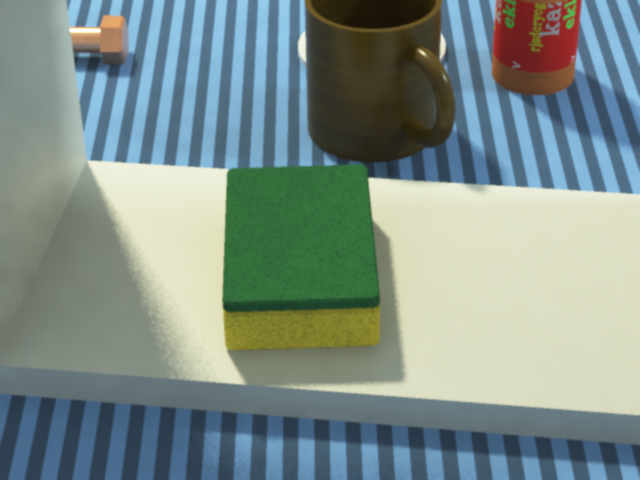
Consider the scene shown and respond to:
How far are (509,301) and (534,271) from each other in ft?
0.086

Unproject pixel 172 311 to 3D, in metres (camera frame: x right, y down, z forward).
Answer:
(-0.067, 0.033, 0.687)

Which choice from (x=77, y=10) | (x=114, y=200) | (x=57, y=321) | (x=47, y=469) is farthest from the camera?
(x=77, y=10)

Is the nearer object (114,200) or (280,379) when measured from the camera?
(280,379)

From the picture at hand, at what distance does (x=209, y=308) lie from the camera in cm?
68.8

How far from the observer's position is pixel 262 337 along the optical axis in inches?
25.90

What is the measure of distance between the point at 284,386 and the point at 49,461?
0.104 metres

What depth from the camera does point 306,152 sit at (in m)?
0.822

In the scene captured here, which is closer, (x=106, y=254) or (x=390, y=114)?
(x=106, y=254)

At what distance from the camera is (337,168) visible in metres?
0.727

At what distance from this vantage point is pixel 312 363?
0.657 meters

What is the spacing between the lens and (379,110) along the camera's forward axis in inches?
31.24

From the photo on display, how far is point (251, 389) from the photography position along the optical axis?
64.8 cm

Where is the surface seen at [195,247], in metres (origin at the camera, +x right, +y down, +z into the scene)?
(-0.060, 0.004, 0.726)

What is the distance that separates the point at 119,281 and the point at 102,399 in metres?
0.066

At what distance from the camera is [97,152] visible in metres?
0.825

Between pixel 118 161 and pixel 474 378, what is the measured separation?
0.872ft

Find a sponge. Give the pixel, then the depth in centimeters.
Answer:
(299, 258), 67.0 centimeters
